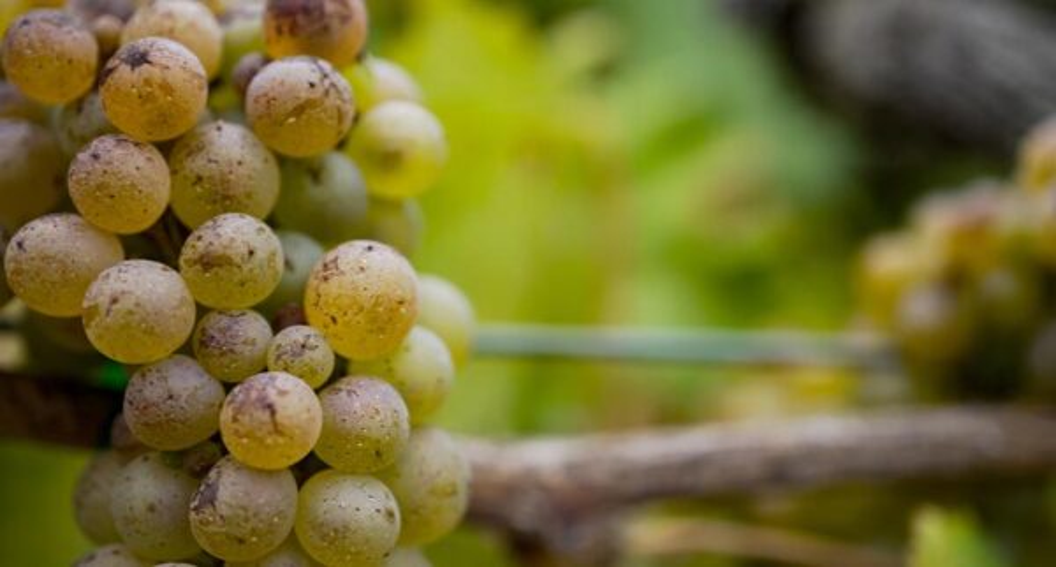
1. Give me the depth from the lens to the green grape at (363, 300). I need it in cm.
That's 25.5 centimetres.
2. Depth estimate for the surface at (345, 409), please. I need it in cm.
Maybe 25.2 centimetres.
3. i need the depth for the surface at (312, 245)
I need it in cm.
The camera is 27.3 centimetres from the surface at (312, 245).
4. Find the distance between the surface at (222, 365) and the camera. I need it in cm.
Approximately 25.2 centimetres.
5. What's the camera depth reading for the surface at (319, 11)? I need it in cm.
Depth: 27.3 centimetres.
